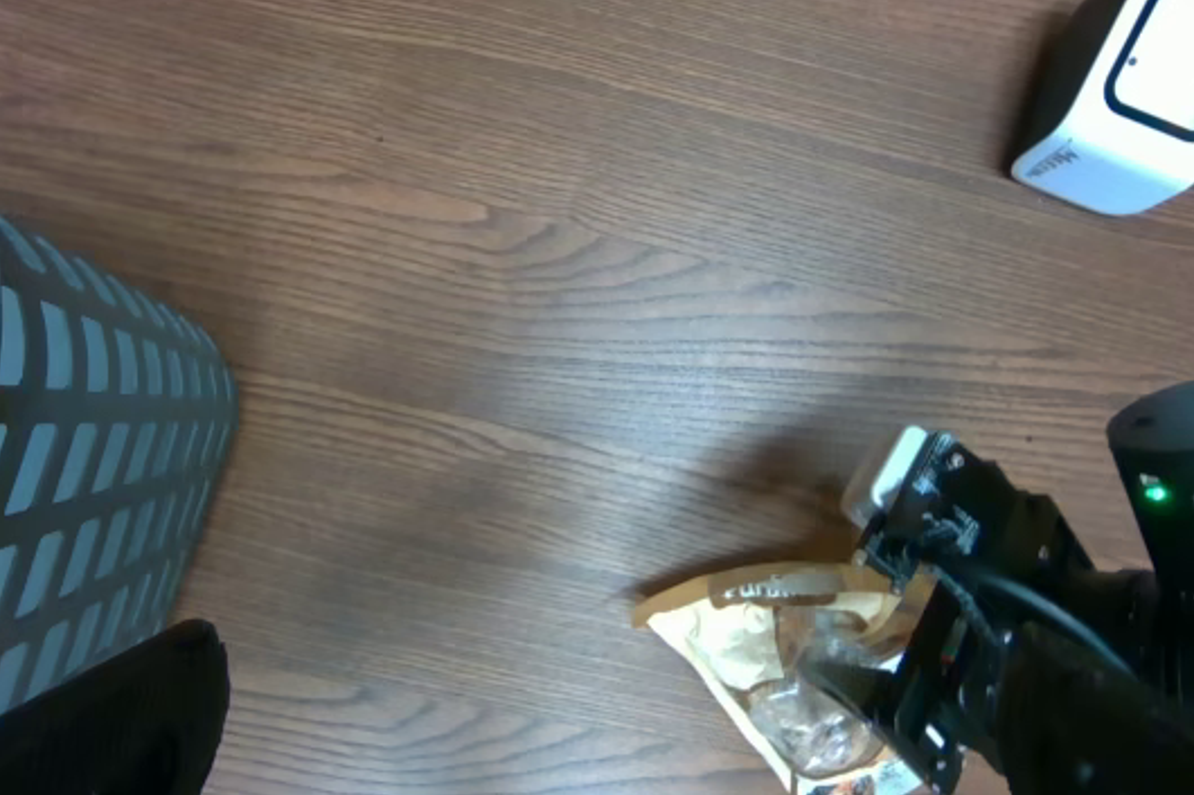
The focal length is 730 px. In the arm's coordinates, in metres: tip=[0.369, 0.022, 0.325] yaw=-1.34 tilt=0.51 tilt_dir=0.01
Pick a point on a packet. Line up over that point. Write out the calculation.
Packet: at (742, 618)
Spot straight below the gripper: (531, 485)
Error right in the image ≈ 0.117 m
Error up in the image ≈ -0.072 m
Image right, in the arm's axes = (cos(yaw), sin(yaw)) = (cos(-1.34), sin(-1.34)) = (0.229, -0.973)
Image up, in the arm's axes = (-sin(yaw), cos(yaw)) = (0.973, 0.229)
Move = error right × image right + error up × image up = 0.117 × (0.229, -0.973) + (-0.072) × (0.973, 0.229) = (-0.043, -0.130) m
New position = tip + move = (0.369, 0.022) + (-0.043, -0.130) = (0.326, -0.108) m
Distance to move = √((-0.043)² + (-0.130)²) = 0.137 m
Lined up before the move (within 0.02 m)? 0.137 ≥ 0.02, so no
